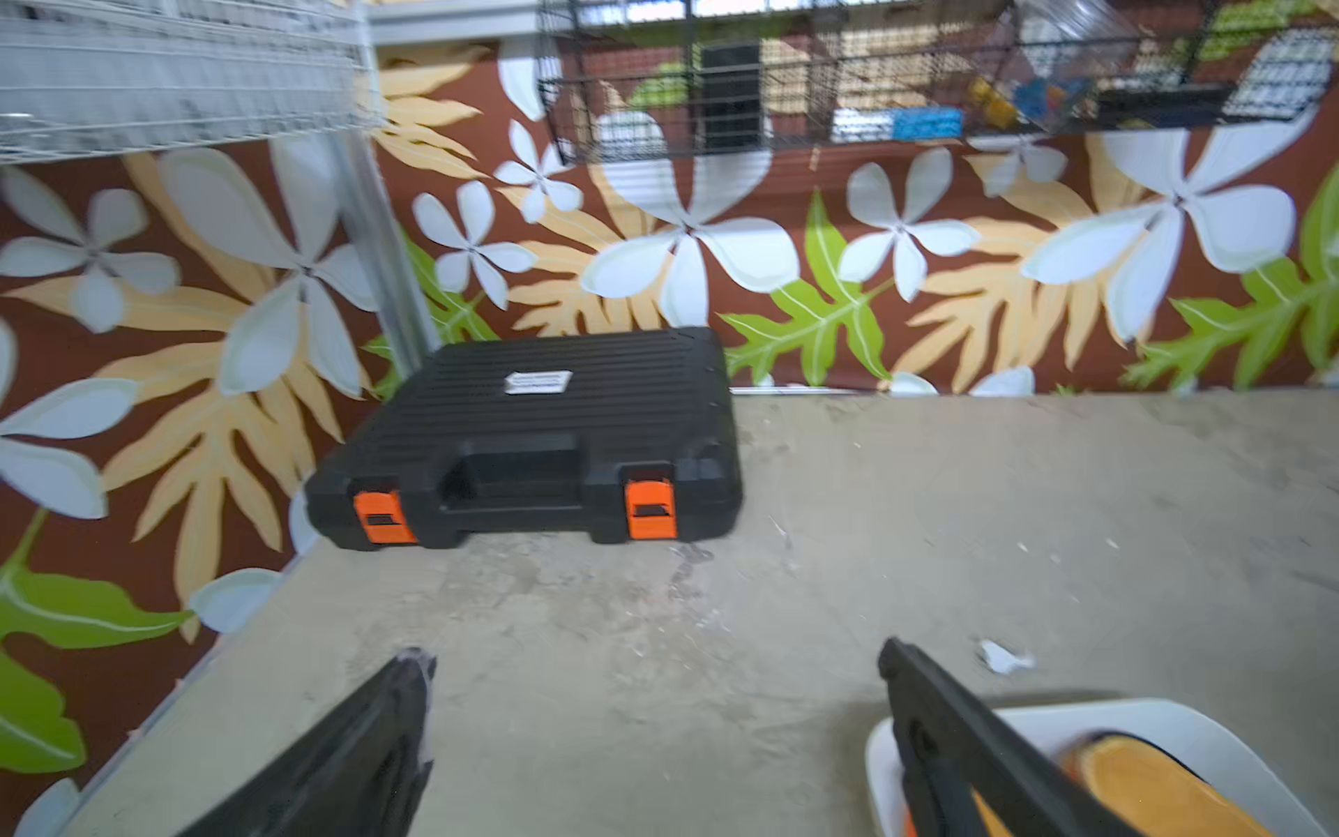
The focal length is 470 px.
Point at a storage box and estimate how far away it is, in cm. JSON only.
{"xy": [579, 434], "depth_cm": 40.2}
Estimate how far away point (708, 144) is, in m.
0.388
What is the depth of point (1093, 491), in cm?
43.5
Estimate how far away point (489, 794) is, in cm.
26.6
